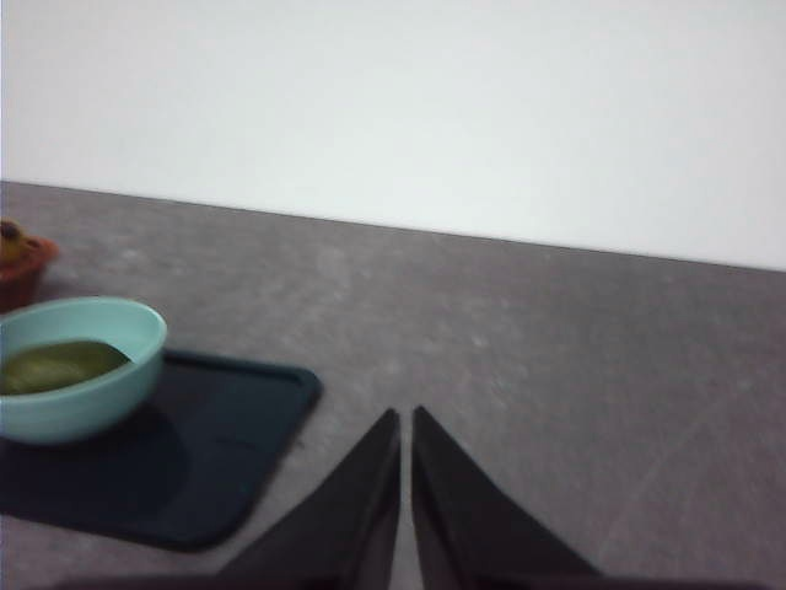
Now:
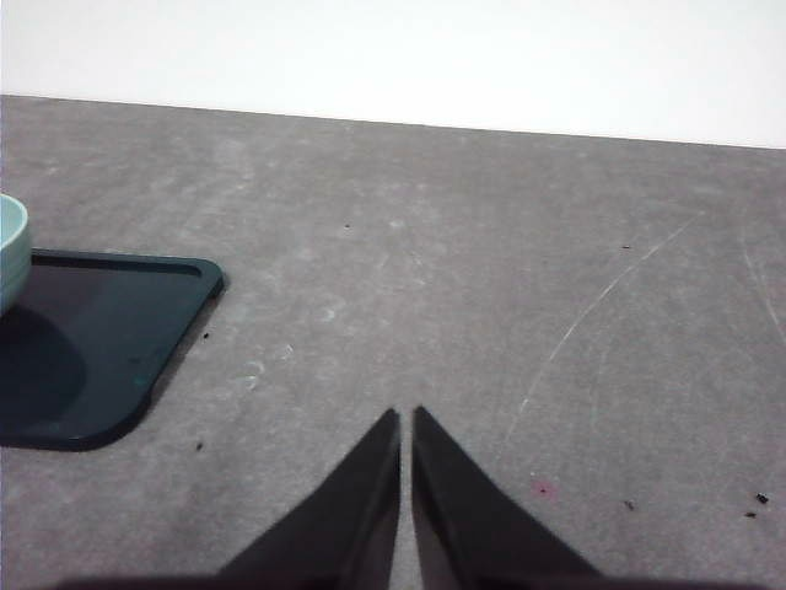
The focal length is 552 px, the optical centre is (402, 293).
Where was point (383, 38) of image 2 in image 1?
[475, 163]
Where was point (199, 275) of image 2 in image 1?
[298, 384]
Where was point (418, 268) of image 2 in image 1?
[499, 390]
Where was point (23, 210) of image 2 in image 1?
[161, 321]
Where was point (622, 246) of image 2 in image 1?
[709, 381]
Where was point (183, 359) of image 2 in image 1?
[280, 468]
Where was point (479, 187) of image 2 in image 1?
[562, 307]
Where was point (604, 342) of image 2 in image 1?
[690, 488]
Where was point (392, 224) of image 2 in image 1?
[476, 341]
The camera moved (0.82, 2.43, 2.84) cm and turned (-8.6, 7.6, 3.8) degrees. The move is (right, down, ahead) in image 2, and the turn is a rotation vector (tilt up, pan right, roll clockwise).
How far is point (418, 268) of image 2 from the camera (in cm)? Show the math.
Match in image 1: (499, 390)
Lens distortion: small
Corrected for the turn = (499, 390) rotated by (8.6, -7.6, -3.8) degrees = (427, 301)
Disparity in y = 301 - 268 = 33 px
Pixels from centre = 301 - 293 = 8 px
Depth = (focal length × move down - pixels from centre × move ahead) / disparity = (552 × 2.43 - 8 × 2.84) / 33 = (1341.36 - 22.72) / 33 = 1318.64 / 33 = 40.0 cm
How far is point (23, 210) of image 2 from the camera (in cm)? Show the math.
Match in image 1: (161, 321)
Lens distortion: small
Corrected for the turn = (161, 321) rotated by (8.6, -7.6, -3.8) degrees = (67, 257)
Disparity in y = 257 - 210 = 47 px
Pixels from centre = 257 - 293 = -36 px
Depth = (focal length × move down - pixels from centre × move ahead) / disparity = (552 × 2.43 - (-36) × 2.84) / 47 = (1341.36 - (-102.24)) / 47 = 1443.6 / 47 = 30.7 cm
